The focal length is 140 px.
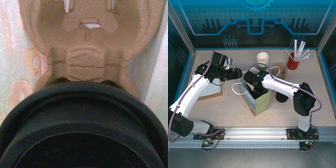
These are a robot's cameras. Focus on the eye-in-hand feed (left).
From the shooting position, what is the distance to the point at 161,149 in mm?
73

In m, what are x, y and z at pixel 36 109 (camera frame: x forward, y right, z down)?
(0.070, -0.025, 0.013)

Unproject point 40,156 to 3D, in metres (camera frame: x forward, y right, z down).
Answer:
(0.058, -0.019, 0.032)

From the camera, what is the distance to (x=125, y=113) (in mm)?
69

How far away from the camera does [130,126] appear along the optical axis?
0.06 metres

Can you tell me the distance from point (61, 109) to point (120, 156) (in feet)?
0.11

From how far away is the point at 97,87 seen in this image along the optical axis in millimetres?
67

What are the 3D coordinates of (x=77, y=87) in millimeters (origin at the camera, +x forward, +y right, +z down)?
(67, -3, 1)

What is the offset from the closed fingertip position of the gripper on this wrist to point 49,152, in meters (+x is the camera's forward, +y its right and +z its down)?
(-0.033, -0.013, -0.005)

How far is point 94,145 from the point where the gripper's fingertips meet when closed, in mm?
35

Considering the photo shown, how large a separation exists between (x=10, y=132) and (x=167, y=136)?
8.1cm

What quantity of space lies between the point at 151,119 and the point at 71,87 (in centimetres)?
4.3

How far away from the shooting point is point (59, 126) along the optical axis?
0.06m

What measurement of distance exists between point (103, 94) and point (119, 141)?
0.02 metres

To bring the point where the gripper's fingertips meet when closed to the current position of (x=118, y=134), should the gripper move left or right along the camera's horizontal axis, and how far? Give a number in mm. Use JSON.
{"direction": "right", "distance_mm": 16}

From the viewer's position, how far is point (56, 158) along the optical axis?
0.196 ft

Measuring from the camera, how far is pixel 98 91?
6.7cm

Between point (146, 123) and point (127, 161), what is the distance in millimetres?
22

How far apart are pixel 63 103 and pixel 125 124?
30 mm

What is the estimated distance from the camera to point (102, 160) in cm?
6.0

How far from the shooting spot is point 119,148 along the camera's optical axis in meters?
0.06
